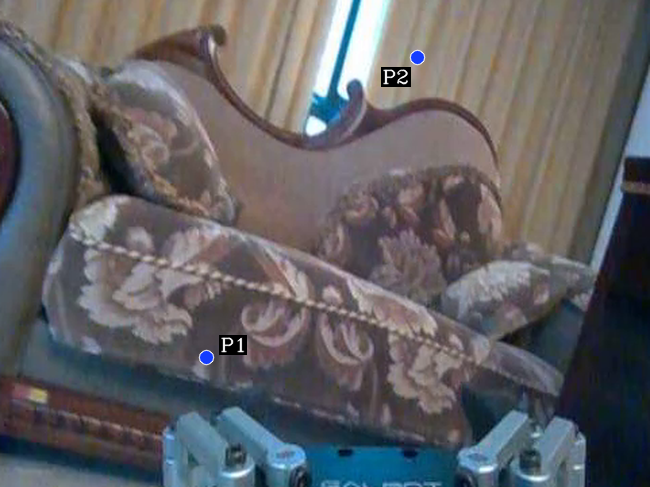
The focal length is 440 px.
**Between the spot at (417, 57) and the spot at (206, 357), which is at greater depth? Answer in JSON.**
{"result": "spot at (417, 57)"}

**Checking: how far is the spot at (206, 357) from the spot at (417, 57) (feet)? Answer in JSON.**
{"result_ft": 6.7}

